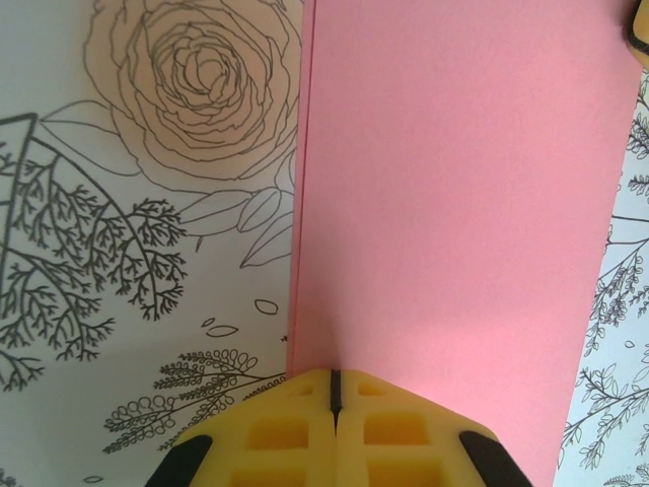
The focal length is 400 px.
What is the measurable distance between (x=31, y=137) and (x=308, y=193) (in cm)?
4.8

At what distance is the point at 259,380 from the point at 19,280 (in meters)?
0.049

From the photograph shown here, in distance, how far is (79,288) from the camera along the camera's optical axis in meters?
0.070

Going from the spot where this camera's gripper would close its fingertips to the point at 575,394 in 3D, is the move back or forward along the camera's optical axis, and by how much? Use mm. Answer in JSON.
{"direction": "forward", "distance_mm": 38}

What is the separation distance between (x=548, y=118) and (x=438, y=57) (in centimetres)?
3.5

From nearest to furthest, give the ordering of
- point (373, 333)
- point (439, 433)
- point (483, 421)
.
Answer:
1. point (439, 433)
2. point (373, 333)
3. point (483, 421)

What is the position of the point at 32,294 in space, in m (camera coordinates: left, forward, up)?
(0.051, 0.068, -0.009)

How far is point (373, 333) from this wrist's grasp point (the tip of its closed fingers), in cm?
1.6

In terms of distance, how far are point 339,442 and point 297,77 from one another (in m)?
0.064

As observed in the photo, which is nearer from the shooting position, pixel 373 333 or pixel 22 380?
pixel 22 380

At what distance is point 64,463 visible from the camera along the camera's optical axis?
0.077 m

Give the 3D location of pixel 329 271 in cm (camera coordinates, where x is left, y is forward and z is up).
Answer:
(0.0, 8.6, -0.6)

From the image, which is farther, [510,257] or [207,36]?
[510,257]

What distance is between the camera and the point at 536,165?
0.099 m

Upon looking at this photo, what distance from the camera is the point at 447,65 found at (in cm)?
8.4

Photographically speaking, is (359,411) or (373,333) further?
(373,333)

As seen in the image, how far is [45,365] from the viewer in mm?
71

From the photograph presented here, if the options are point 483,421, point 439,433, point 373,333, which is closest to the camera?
point 439,433

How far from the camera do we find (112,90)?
0.065 m

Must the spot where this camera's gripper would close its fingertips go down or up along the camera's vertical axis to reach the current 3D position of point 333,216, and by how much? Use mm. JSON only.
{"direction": "up", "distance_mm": 40}

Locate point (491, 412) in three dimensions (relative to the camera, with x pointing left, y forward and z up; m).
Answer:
(-0.048, 0.116, -0.050)

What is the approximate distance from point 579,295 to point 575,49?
68mm

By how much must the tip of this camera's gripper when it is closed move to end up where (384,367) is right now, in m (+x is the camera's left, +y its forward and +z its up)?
(-0.012, 0.004, 0.004)

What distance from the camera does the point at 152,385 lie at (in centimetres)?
7.9

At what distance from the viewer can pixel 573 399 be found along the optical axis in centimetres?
13.2

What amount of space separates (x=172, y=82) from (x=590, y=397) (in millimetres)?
158

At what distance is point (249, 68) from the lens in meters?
0.072
